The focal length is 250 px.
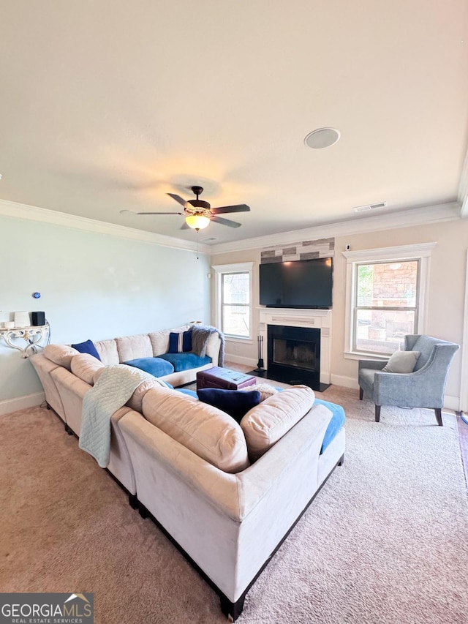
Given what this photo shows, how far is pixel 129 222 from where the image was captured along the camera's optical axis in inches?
155

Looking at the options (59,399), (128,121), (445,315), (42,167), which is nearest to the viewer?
(128,121)

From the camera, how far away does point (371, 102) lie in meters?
1.50

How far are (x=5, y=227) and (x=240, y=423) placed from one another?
3.80m

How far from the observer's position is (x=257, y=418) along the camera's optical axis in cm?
140

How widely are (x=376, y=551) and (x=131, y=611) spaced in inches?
54.2

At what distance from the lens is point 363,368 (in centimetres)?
362

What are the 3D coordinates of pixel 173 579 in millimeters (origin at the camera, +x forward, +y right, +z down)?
(1315, -320, 1421)

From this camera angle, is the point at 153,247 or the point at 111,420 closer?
the point at 111,420

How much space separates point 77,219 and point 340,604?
15.5 feet

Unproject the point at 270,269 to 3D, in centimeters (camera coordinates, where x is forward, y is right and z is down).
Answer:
(487, 71, -83)

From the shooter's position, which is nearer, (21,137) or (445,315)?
(21,137)

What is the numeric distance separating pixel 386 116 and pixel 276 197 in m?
1.44

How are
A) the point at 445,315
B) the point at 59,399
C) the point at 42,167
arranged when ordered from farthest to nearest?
the point at 445,315 → the point at 59,399 → the point at 42,167

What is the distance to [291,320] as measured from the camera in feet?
15.4

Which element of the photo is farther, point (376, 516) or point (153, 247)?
point (153, 247)

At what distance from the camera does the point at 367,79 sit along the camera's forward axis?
135cm

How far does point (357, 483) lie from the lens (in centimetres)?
203

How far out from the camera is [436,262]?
333 cm

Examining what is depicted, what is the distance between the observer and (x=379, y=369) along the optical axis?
11.5 ft

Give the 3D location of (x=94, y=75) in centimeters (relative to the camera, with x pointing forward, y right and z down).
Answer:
(133, -75, -127)

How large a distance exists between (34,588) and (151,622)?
2.20 ft

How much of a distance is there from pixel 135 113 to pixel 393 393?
143 inches
